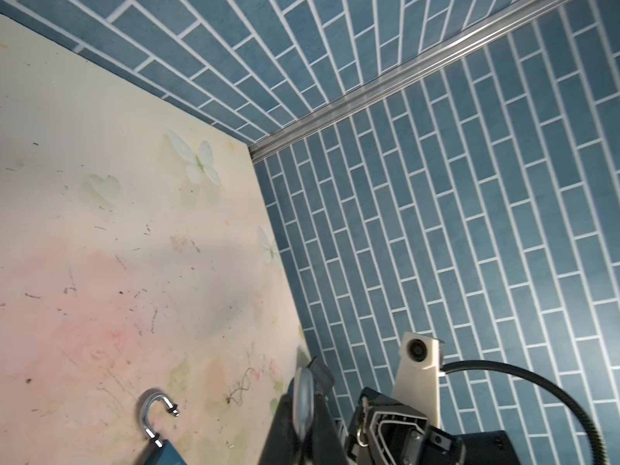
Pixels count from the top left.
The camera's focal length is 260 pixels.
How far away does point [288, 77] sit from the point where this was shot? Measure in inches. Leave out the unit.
19.6
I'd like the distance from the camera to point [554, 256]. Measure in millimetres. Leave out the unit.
544
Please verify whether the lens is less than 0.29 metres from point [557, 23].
No.
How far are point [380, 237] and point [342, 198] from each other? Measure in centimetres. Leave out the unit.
13.2
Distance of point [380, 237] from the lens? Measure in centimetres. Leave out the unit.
64.7
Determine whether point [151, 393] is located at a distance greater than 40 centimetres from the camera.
No.
